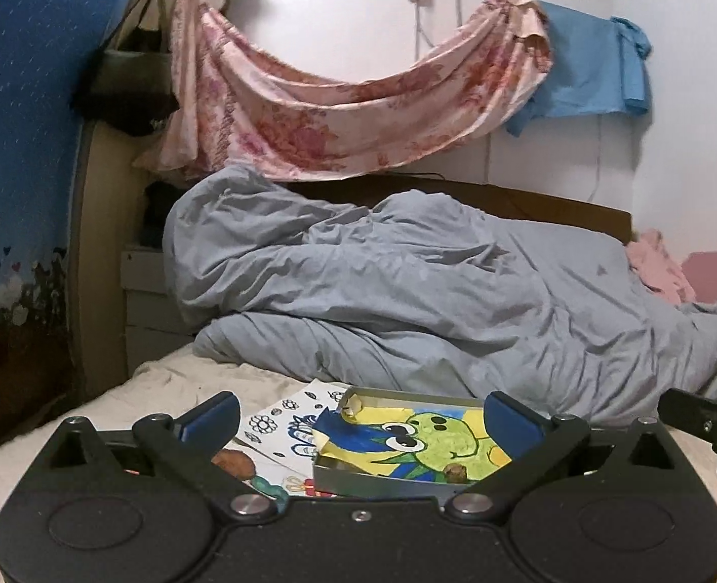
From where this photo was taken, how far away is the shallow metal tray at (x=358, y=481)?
372 mm
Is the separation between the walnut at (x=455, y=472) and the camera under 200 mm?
nope
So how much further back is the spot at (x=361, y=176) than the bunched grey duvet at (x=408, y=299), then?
623 mm
